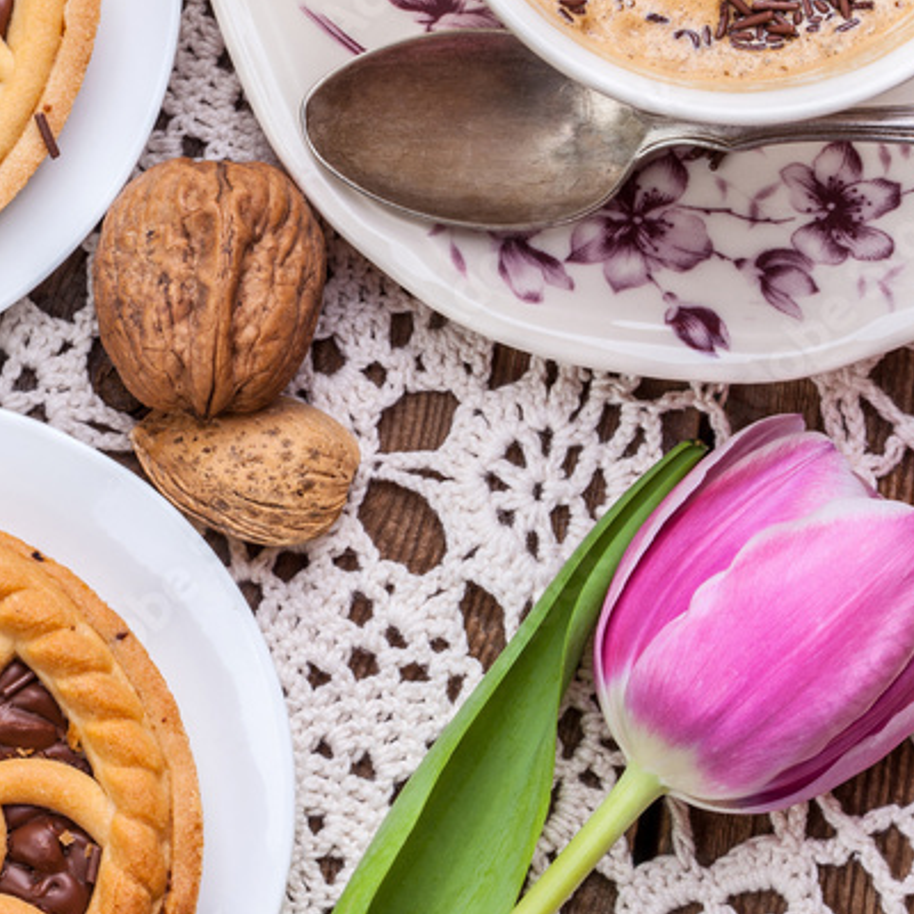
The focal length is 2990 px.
The camera is separated from the second walnut at (209, 284) by 42.8 cm.
From the lens, the point at (602, 42) is about 39.5 cm away.
The camera is separated from the point at (222, 403) by 43.8 cm.
The depth of the point at (752, 289) is 43.0 cm.
Seen from the camera, the point at (474, 60) lies at a depth of 42.4 cm.
